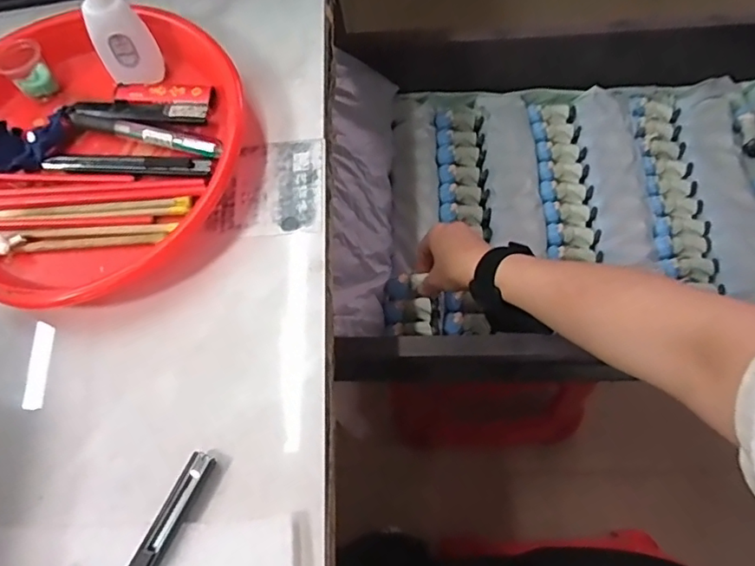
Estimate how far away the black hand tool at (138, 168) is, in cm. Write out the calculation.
Edges: (41, 165), (213, 168)
Real size across the line of sight ≈ 13.1 cm
Size in the image = √((213 − 41)² + (168 − 165)²) = 172 px
Focal length ≈ 530 px
Distance = focal length × real size / size in the image = 530 × 13.1 / 172 = 40.4 cm
